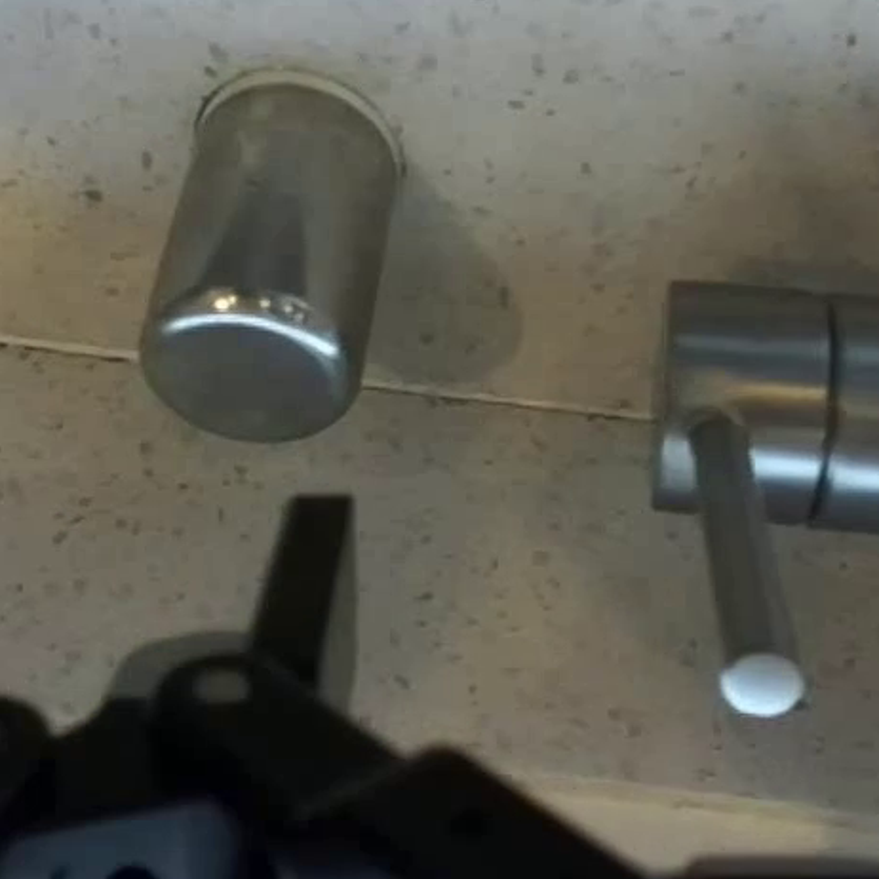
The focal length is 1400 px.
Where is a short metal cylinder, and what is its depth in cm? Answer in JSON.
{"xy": [273, 265], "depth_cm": 25.6}
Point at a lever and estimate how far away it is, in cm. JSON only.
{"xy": [744, 569], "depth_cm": 19.3}
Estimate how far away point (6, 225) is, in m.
0.327
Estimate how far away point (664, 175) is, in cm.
29.9
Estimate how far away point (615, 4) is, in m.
0.272
